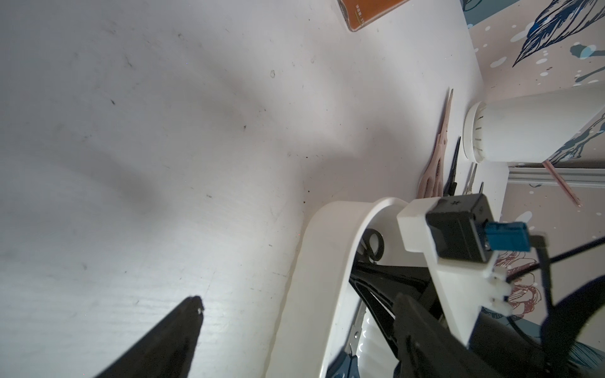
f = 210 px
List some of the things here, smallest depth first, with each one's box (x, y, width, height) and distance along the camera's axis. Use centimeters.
pink scissors: [417, 89, 36, 109], 33.8 cm
white cylindrical container: [463, 85, 142, 78], 35.1 cm

